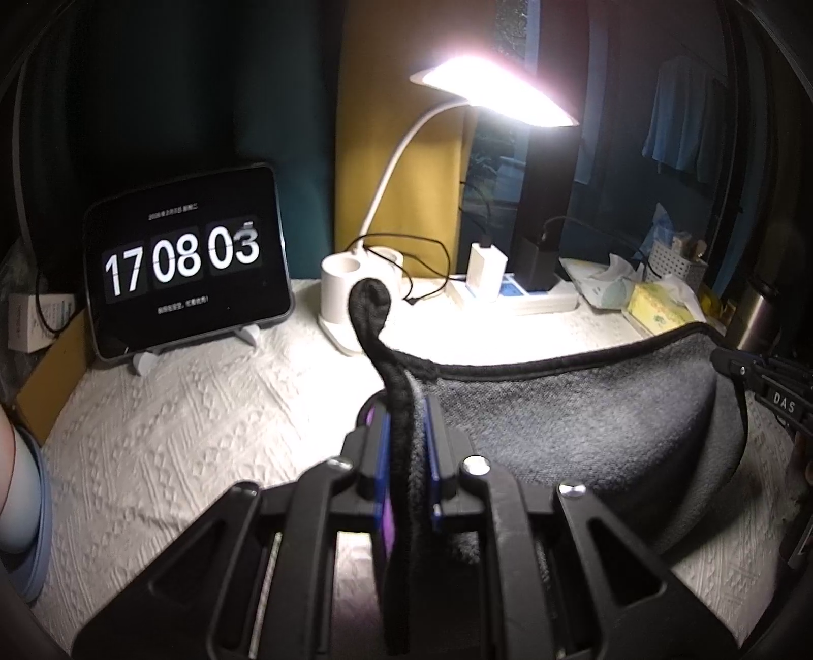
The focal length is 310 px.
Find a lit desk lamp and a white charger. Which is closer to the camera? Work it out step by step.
Lit desk lamp: at (493, 92), depth ≈ 14.2 cm
White charger: at (487, 267), depth ≈ 34.2 cm
Compare the depths: 14.2 < 34.2
Closer: lit desk lamp
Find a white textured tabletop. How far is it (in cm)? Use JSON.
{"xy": [178, 432], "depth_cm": 20.3}
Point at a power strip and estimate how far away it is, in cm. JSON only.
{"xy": [539, 300], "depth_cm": 38.9}
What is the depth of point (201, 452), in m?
0.19
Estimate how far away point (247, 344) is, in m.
0.30
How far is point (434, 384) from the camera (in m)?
0.13
